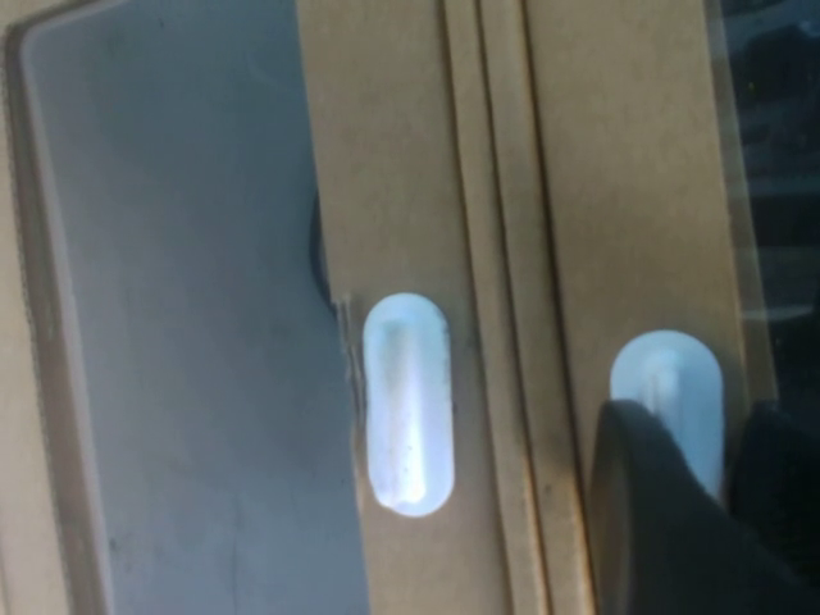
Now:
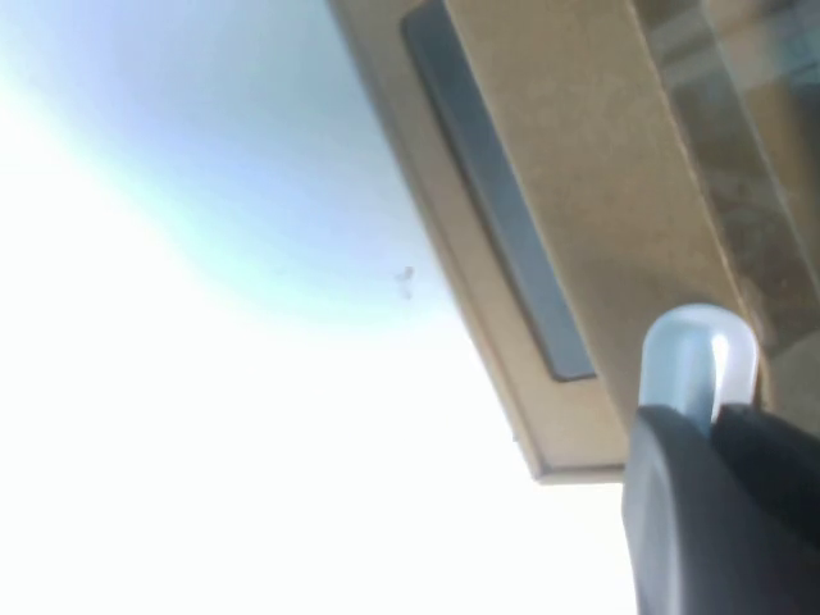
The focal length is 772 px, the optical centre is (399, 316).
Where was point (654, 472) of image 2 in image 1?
on the gripper
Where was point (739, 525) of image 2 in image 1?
on the gripper
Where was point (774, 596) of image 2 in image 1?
on the gripper
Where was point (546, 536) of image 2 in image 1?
out of view
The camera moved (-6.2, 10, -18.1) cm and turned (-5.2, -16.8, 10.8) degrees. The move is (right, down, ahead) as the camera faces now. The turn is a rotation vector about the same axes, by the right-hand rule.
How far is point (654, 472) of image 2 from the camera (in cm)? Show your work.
Match in image 1: it moves with the camera, so can't triangulate
Depth by eye ≈ 9.5 cm
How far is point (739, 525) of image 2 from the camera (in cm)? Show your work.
Match in image 1: it moves with the camera, so can't triangulate
Depth by eye ≈ 8.2 cm
